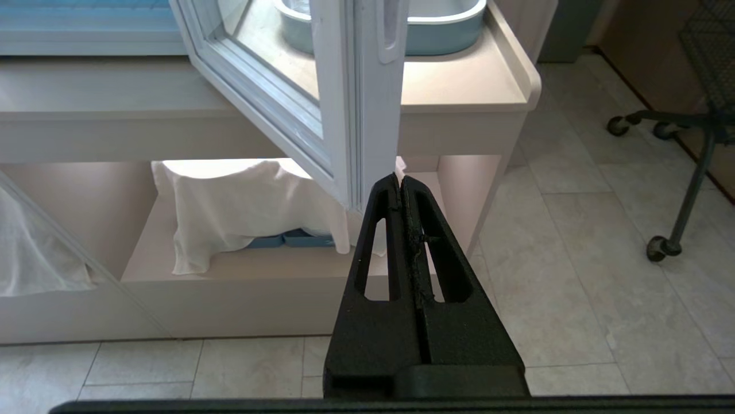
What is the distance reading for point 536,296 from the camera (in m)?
1.264

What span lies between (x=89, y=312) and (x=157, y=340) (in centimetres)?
24.2

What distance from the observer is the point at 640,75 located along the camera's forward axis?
191.2 centimetres

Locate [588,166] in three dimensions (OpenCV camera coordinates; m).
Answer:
(0.962, -0.183, 1.613)

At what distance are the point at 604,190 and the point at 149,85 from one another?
5.388ft

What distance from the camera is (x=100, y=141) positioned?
538mm

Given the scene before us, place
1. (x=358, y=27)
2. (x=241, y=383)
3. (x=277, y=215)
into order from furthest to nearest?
(x=241, y=383), (x=277, y=215), (x=358, y=27)

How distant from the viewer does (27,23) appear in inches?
21.10

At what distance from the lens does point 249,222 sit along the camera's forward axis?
2.774 ft

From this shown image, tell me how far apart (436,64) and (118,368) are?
1.246 m

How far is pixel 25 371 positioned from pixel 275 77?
1.330 m

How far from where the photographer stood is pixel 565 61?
2.094m

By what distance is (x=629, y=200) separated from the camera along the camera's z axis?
59.16 inches

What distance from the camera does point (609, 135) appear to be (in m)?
1.727

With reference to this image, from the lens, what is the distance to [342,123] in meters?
0.272

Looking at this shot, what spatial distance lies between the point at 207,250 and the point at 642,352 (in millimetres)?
1327

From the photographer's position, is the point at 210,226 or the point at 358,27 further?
the point at 210,226

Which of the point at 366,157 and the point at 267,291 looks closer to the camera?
the point at 366,157

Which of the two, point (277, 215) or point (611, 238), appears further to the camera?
point (611, 238)

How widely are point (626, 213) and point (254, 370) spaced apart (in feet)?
4.879

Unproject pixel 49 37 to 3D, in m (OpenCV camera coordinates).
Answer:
(-0.454, -0.245, 0.533)

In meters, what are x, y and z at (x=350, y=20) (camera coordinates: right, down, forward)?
(-0.010, -0.110, 0.217)

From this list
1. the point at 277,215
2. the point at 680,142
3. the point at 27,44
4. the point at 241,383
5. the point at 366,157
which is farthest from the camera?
the point at 680,142
